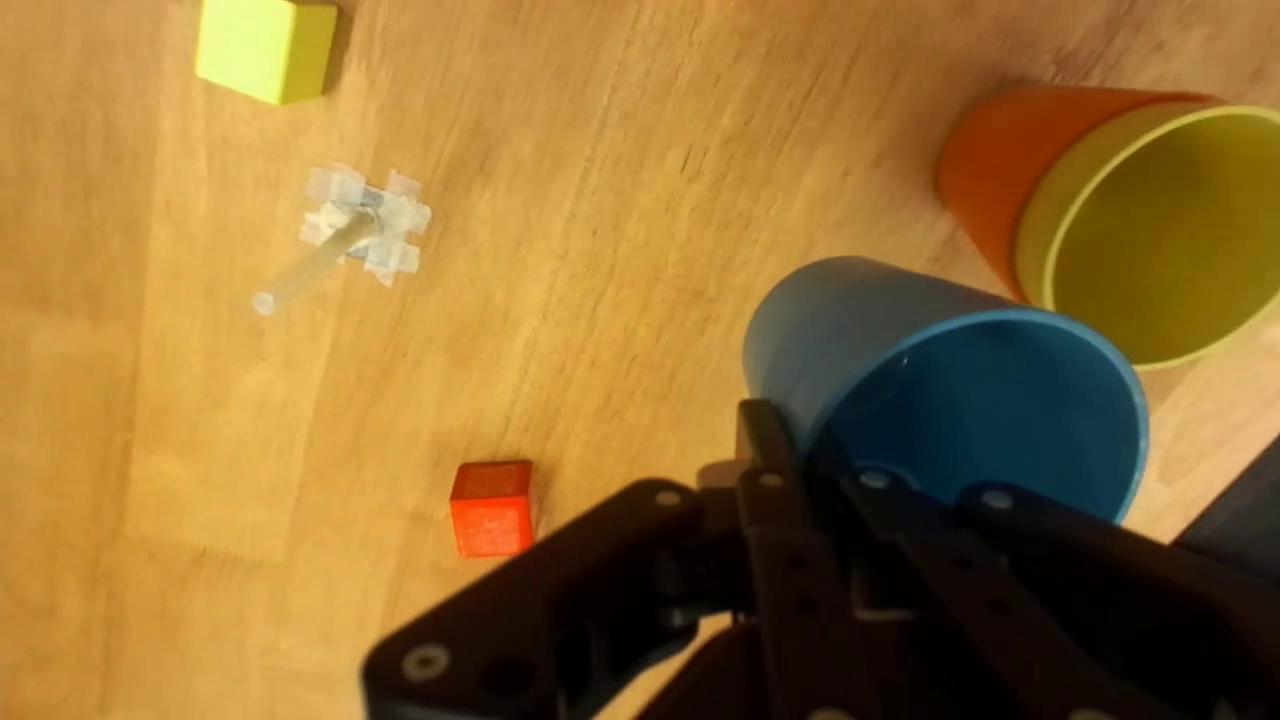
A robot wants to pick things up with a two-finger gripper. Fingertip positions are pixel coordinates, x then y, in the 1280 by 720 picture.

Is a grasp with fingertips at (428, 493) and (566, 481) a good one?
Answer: Yes

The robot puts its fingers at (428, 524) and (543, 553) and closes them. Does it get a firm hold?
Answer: No

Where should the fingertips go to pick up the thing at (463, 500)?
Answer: [[433, 487], [555, 507]]

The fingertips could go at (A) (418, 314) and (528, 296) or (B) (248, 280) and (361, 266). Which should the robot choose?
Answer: B

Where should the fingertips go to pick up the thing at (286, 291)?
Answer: [[263, 282], [348, 269]]

